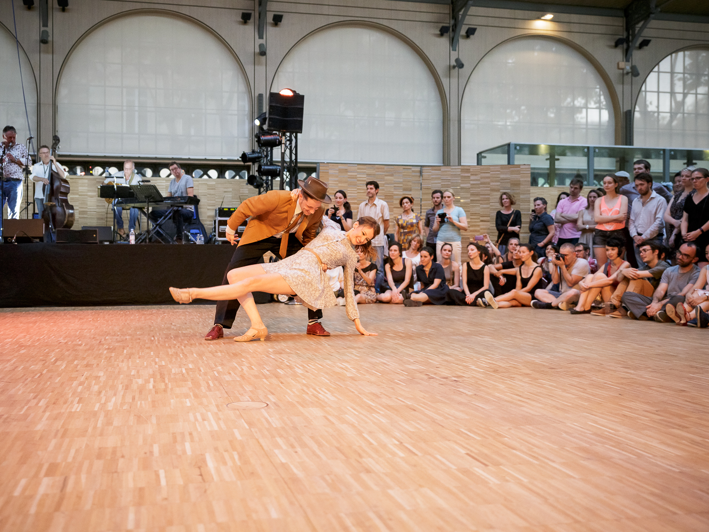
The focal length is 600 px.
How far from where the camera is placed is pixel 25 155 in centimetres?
812

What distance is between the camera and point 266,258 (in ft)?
24.3

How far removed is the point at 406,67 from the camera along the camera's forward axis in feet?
44.0

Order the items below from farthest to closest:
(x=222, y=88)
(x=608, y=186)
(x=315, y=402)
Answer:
(x=222, y=88), (x=608, y=186), (x=315, y=402)

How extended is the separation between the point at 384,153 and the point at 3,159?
7.73 metres

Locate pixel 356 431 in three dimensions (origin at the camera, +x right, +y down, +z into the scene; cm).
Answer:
(1, 48, 174)

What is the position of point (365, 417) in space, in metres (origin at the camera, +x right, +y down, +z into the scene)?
(0.03, 0.48, 1.90)

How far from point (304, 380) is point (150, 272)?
15.2 ft

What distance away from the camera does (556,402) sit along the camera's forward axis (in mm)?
2106

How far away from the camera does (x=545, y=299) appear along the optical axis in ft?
22.0

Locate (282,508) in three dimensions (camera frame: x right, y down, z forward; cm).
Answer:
(-14, 48, 119)

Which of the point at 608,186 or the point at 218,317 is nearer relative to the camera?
the point at 218,317

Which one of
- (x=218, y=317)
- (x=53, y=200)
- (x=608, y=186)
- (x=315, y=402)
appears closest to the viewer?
(x=315, y=402)

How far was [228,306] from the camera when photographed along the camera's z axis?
3.93 m

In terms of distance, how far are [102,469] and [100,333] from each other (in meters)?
3.01

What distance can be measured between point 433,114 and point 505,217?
20.0 feet

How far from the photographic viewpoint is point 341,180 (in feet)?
32.2

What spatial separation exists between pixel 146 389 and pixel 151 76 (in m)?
11.6

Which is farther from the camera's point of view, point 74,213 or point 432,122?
point 432,122

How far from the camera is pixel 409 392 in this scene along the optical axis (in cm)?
227

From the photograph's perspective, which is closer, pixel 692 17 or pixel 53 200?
pixel 53 200

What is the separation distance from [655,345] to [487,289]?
3398 millimetres

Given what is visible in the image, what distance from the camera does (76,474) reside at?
1363mm
